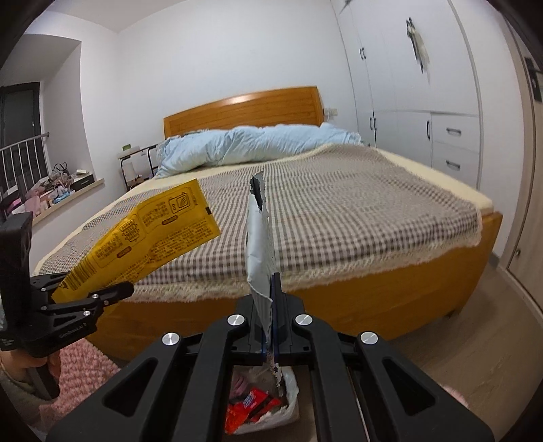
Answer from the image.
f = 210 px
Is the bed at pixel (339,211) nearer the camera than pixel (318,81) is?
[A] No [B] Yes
[B]

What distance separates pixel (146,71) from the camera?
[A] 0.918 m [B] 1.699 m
[B]

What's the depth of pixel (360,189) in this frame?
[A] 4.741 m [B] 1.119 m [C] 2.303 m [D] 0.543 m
[D]

